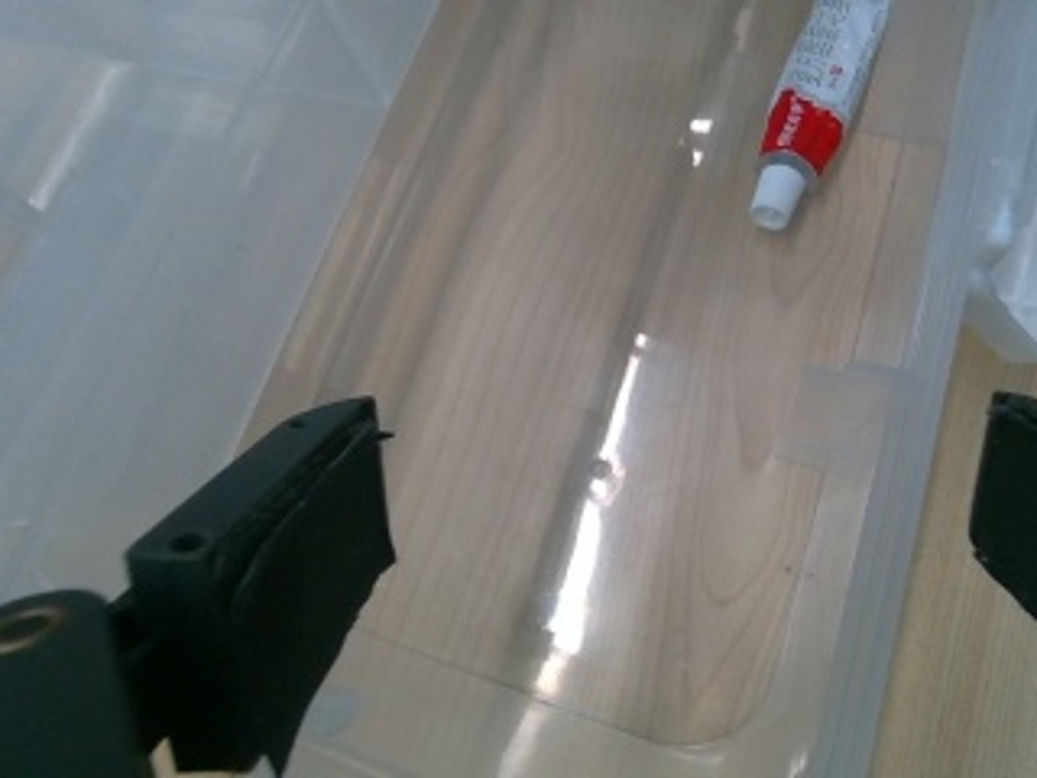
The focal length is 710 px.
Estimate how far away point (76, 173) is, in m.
0.303
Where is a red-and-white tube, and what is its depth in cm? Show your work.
Position in the image: (821, 82)
Endpoints: (774, 93), (847, 122)
Size in pixels = √((847 − 774)² + (122 − 93)²) = 79 px
Actual size ≈ 2.6 cm
Depth = focal length × actual size / size in pixels = 710 × 2.6 / 79 = 23.4 cm
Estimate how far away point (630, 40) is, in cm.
27.4
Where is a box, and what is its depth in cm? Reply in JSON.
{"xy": [649, 374], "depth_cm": 23.5}
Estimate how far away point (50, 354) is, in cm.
27.9
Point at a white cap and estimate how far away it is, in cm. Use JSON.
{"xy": [779, 189], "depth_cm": 22.9}
